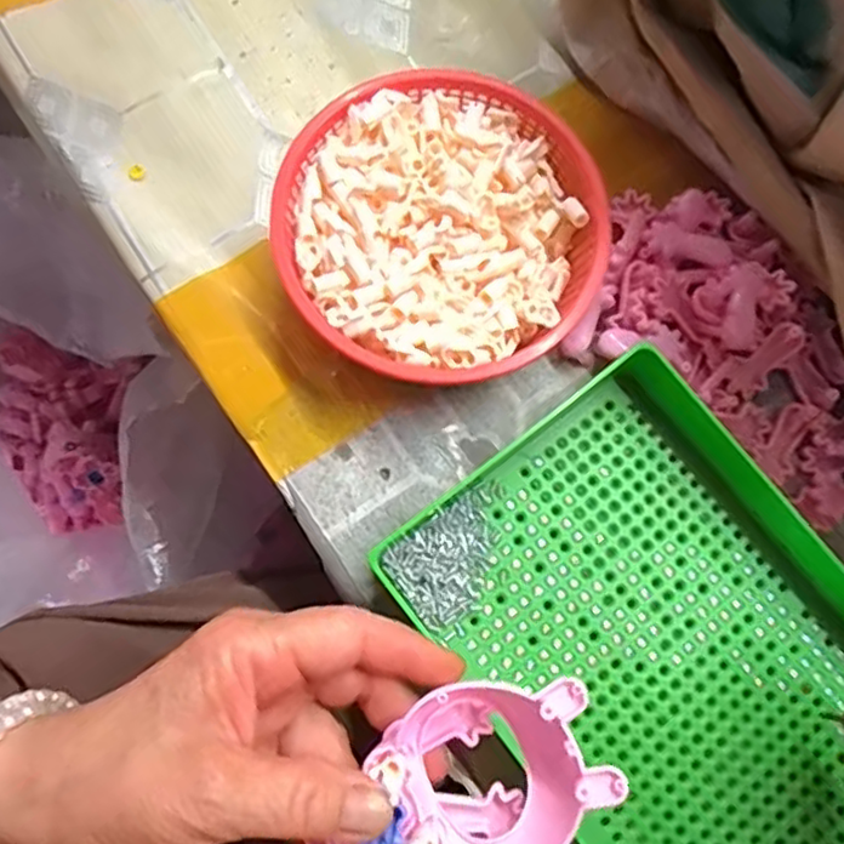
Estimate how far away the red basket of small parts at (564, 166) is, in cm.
32.7
